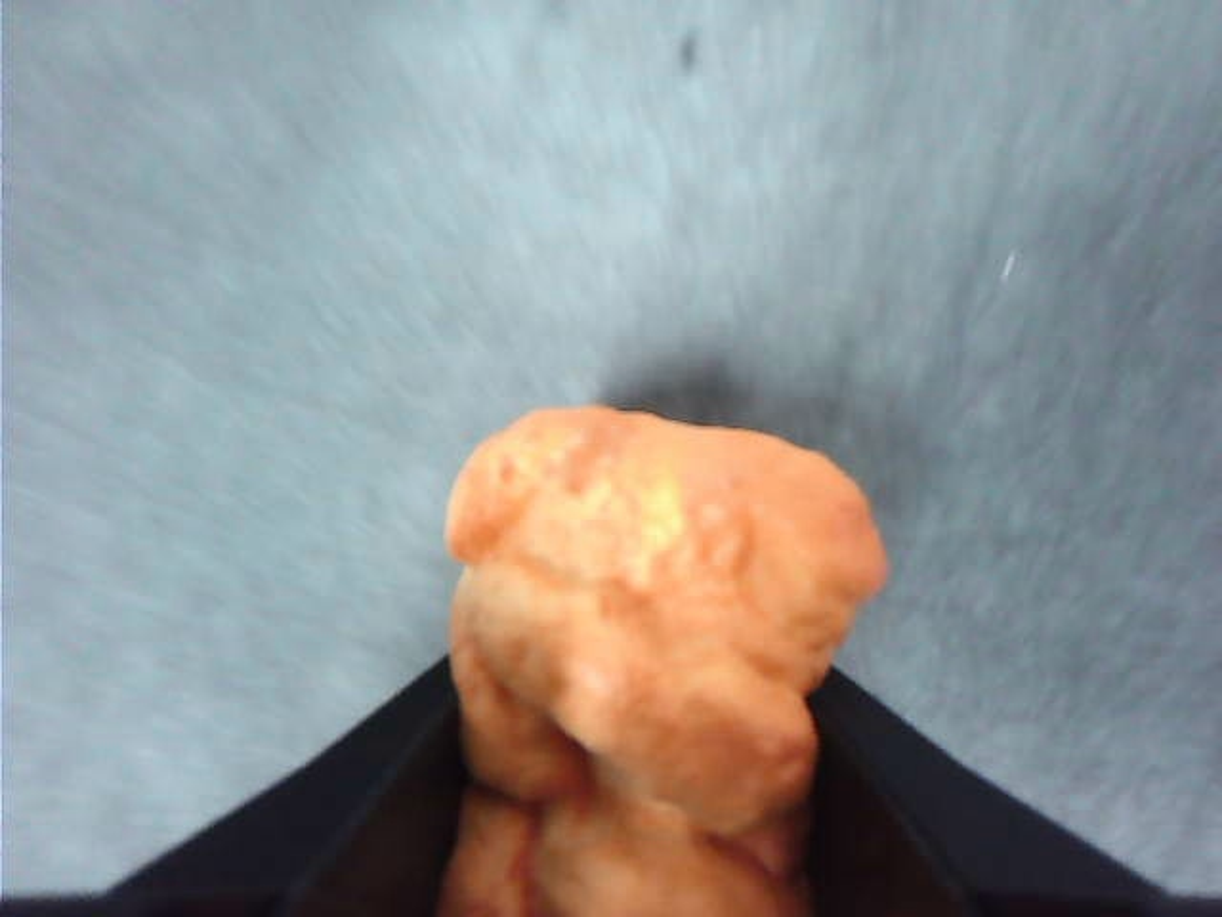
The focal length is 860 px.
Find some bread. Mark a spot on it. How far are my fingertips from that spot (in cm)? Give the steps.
Where the fingertips would meet: pixel (633, 662), depth ≈ 12.3 cm
Bread: pixel (659, 612), depth ≈ 8.7 cm
Forward = object depth − fingertip depth = 8.7 − 12.3 = -3.6 cm
Right of the fingertips ≈ 0.2 cm
Down from the fingertips ≈ -1.4 cm
Straight-line distance = √(forward² + right² + down²) = √((-3.6)² + 0.2² + (-1.4)²) = 3.9 cm
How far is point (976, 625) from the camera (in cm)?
14.0
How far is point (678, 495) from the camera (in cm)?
9.1
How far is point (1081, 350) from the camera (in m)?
0.141
